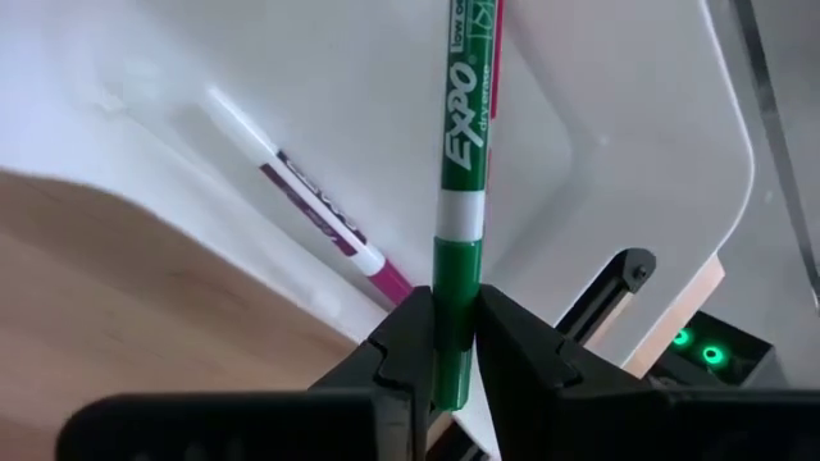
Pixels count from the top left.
> Would a robot be mistaken if it reported that the purple-and-white marker at (322, 211) appears left of the green marker at (458, 192) in the camera image?
a: no b: yes
a
> Of the statements the purple-and-white marker at (322, 211) is nearer or the green marker at (458, 192) is nearer, regarding closeness to the lens, which one is an error?
a: the purple-and-white marker is nearer b: the green marker is nearer
a
> Does `assert z(the green marker at (458, 192)) >= z(the purple-and-white marker at (322, 211))` pass, with z the distance along the camera's optical axis?
a: yes b: no
b
> A curtain drawn sideways across the camera's view hides the green marker at (458, 192) sooner than the purple-and-white marker at (322, 211). Was it drawn from the right or left?
a: left b: right
b
